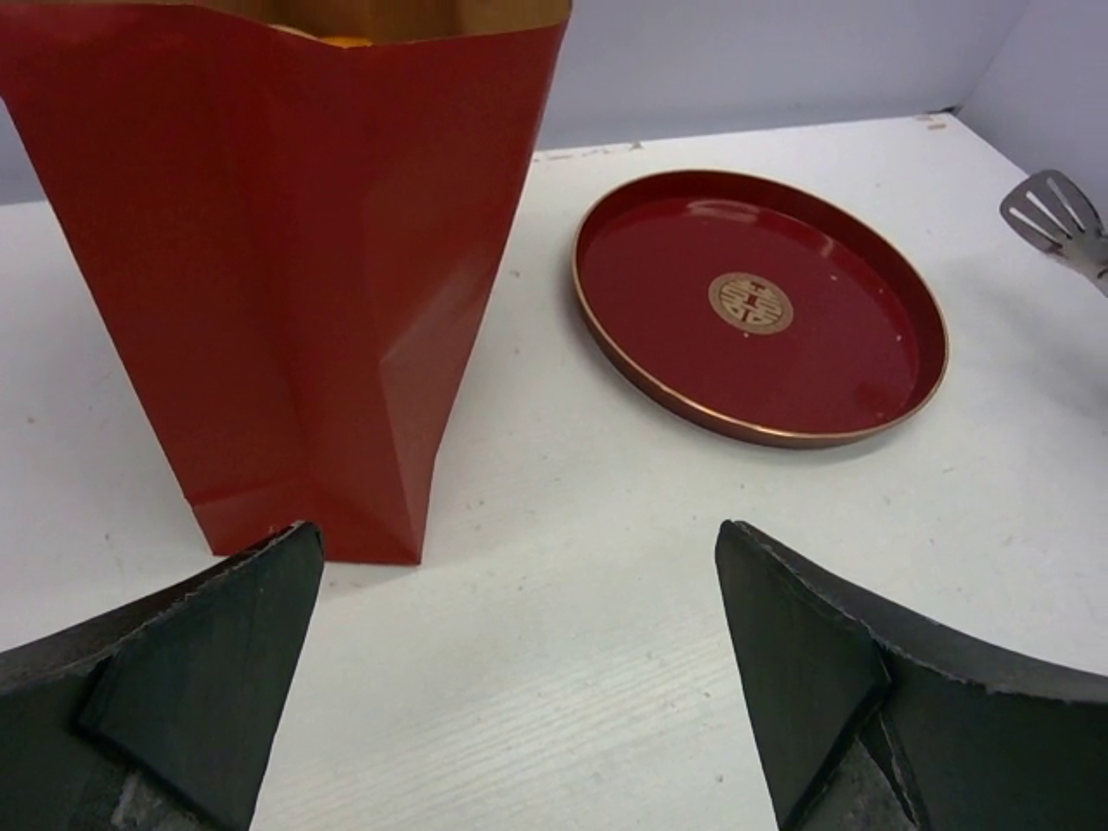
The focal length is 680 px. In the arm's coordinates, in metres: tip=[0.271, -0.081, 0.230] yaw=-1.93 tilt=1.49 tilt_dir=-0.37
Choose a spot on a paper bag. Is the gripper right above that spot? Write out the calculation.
Paper bag: at (296, 258)
Going straight down, the gripper lands at: (492, 750)
Offset right in the picture ≈ -0.082 m
Offset up in the picture ≈ 0.118 m
Picture right, in the arm's axes = (cos(yaw), sin(yaw)) = (cos(-1.93), sin(-1.93)) = (-0.352, -0.936)
Picture up, in the arm's axes = (-sin(yaw), cos(yaw)) = (0.936, -0.352)
Move = offset right × picture right + offset up × picture up = -0.082 × (-0.352, -0.936) + 0.118 × (0.936, -0.352) = (0.139, 0.035) m
New position = tip + move = (0.271, -0.081) + (0.139, 0.035) = (0.410, -0.046) m
Distance to move = √(0.139² + 0.035²) = 0.143 m
Lined up (within 0.02 m)? 0.143 ≥ 0.02, so no
